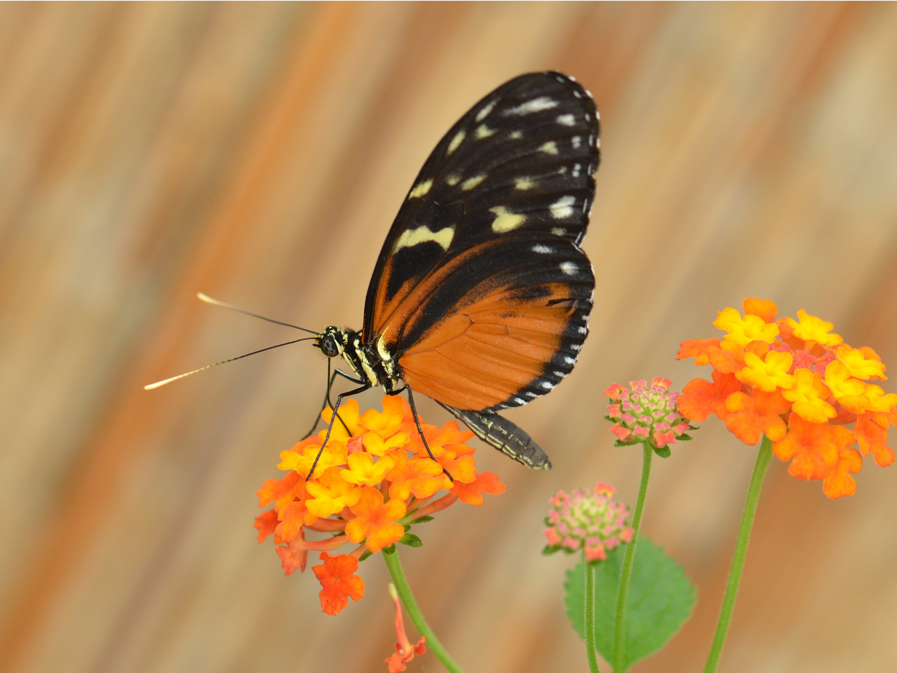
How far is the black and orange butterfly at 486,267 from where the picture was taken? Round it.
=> The photo places the black and orange butterfly at 486,267 at a depth of 14 centimeters.
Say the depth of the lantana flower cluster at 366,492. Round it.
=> The lantana flower cluster at 366,492 lies at roughly 10 centimeters from the camera.
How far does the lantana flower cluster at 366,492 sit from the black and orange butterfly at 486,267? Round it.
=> Taking depth into account, the black and orange butterfly at 486,267 and the lantana flower cluster at 366,492 are 5 centimeters apart.
